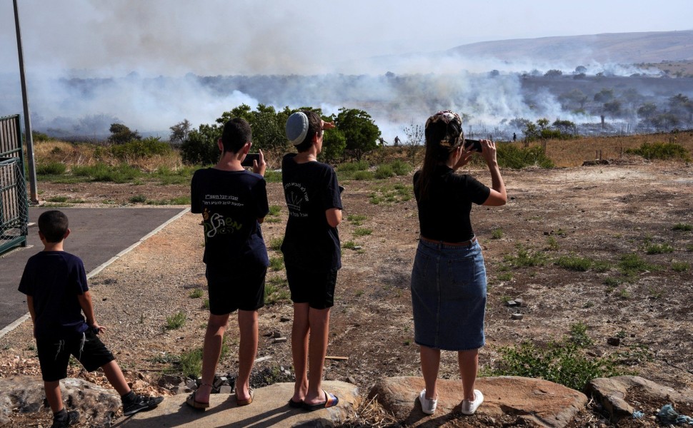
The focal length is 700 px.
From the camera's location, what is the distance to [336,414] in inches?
150

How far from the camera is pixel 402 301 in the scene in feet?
23.7

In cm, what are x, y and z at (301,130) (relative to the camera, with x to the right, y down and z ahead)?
(-24, -44, 367)

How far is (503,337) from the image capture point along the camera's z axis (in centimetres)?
610

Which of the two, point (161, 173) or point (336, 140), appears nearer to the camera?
point (161, 173)

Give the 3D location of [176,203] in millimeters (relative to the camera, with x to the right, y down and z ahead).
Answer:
(-3181, -194, 13055)

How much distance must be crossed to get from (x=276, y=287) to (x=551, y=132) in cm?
4870

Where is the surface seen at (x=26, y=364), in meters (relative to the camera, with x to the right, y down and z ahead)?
(-2.35, 1.10, 5.11)

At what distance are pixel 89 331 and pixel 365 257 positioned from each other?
5.64 meters

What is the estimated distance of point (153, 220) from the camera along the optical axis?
11.4 m

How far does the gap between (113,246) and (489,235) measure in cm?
539

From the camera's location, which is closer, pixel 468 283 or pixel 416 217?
pixel 468 283

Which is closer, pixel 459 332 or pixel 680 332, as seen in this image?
pixel 459 332

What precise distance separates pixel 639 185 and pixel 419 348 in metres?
10.5

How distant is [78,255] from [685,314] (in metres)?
7.19

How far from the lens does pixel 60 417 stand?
3811 millimetres

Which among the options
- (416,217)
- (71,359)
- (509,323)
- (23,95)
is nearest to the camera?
(71,359)

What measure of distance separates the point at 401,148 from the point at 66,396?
40.0m

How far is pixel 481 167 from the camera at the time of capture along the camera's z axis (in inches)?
735

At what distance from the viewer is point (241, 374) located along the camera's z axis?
12.7 feet

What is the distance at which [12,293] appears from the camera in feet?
23.8

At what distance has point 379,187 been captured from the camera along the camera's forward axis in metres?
15.3

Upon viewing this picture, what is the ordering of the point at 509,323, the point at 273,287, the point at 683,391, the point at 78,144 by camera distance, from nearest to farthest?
the point at 683,391
the point at 509,323
the point at 273,287
the point at 78,144
